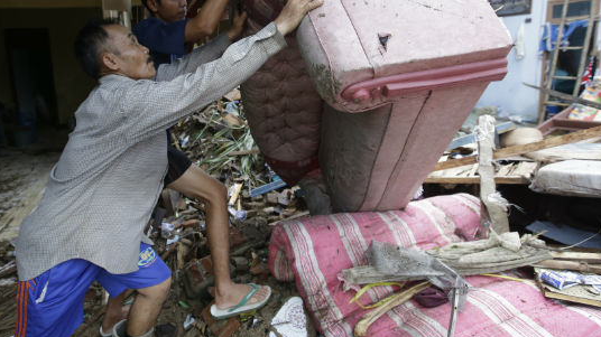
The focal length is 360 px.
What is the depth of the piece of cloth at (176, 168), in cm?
203.9
